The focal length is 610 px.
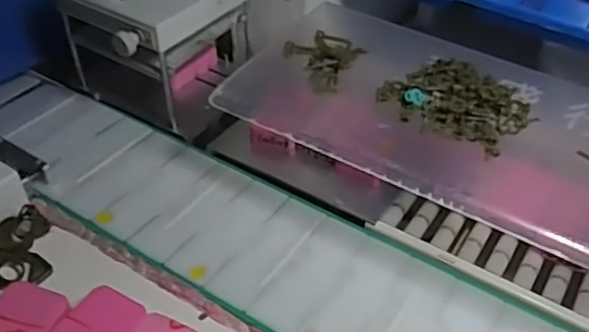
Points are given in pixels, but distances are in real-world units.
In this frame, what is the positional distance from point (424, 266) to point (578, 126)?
0.153 m

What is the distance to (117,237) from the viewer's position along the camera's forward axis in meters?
0.476

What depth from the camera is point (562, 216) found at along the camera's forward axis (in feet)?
1.556

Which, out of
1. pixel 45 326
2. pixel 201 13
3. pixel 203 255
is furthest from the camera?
pixel 201 13

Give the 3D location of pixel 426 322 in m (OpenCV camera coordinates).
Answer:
(0.093, 0.110, 0.418)

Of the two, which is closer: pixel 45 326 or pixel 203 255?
pixel 45 326

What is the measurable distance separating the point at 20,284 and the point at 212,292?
132mm

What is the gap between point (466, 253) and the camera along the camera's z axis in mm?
481

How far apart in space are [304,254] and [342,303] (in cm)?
5.3

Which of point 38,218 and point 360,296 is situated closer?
point 360,296

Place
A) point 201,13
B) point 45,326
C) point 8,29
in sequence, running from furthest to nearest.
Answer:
point 8,29 > point 201,13 > point 45,326

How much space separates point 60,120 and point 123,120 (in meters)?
0.057

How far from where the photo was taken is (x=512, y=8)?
1.596 ft

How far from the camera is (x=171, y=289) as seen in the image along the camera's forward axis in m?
0.448

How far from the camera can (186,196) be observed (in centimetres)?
50.4

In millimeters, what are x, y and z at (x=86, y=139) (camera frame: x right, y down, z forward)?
(-187, -23, 558)

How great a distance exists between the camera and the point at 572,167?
0.511 m

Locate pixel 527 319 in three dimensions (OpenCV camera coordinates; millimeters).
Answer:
(167, 110, 422)

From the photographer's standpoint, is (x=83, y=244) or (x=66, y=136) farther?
(x=66, y=136)

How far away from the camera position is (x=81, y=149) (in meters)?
0.547

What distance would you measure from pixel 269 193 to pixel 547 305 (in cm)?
23.6

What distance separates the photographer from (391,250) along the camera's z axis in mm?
466

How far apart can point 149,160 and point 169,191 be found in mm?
47
